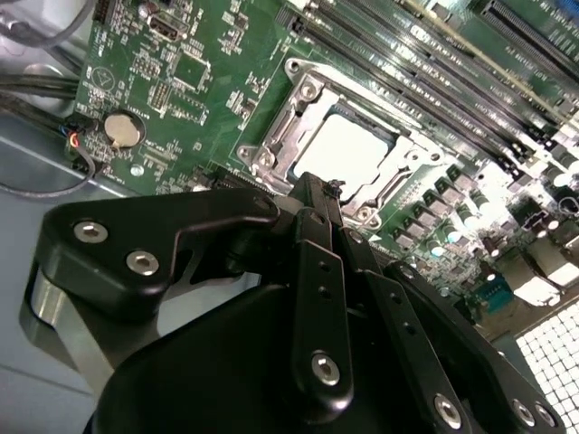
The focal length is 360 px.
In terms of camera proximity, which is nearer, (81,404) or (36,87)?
(81,404)

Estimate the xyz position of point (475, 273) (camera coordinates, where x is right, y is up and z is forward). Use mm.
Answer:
(133, -42, 253)

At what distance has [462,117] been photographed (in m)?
0.188

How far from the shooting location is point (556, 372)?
8.03 inches

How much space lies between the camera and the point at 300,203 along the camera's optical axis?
13.8 centimetres

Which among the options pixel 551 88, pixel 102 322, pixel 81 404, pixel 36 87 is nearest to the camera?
pixel 102 322

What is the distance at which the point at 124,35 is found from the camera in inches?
7.02

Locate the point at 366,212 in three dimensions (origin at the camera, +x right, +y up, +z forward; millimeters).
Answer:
(49, 2, 222)

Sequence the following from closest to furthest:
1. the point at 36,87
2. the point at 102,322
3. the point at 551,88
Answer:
the point at 102,322 → the point at 551,88 → the point at 36,87

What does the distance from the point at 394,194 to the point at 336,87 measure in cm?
7.6

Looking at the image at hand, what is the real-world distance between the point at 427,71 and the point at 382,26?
0.105 ft

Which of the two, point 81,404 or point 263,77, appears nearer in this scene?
point 81,404

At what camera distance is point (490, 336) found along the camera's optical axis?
0.249m

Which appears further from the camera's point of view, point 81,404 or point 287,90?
point 287,90

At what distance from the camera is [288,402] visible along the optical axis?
6.0 cm

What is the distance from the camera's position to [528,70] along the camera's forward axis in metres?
0.175

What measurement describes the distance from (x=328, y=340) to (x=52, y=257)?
55mm

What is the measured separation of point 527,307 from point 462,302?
4.2 cm

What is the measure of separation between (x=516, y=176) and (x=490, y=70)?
2.26 inches

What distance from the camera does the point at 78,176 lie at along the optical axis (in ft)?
0.715

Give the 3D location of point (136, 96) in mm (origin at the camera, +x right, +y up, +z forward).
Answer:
(-83, 65, 195)

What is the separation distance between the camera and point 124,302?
0.066 meters

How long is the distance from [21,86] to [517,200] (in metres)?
0.301
